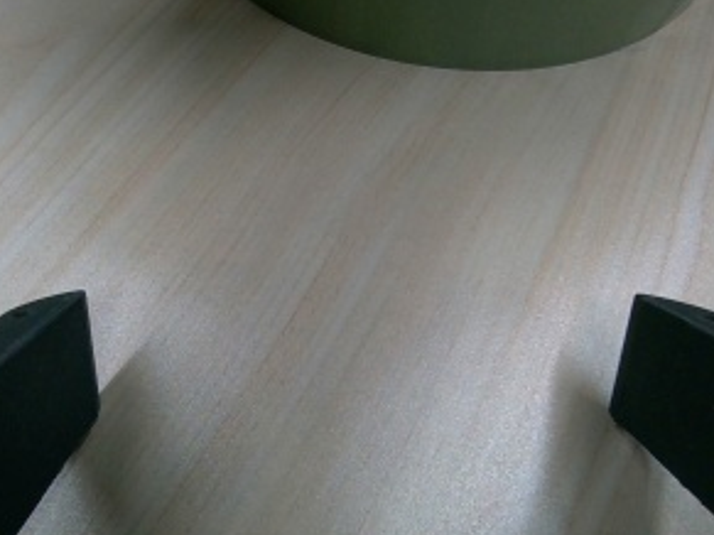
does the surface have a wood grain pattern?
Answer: yes, it does
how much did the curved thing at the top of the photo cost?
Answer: i can't tell its price from the photo.
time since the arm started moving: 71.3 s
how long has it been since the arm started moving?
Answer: 71.3 s
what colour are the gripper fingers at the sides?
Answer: black
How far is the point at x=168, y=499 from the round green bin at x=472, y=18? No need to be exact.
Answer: 0.12 m
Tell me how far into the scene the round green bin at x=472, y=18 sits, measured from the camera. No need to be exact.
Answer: 0.12 m
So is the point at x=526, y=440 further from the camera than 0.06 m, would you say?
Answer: Yes
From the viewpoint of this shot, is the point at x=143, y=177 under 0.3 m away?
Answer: Yes
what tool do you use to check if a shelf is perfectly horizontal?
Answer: a spirit level
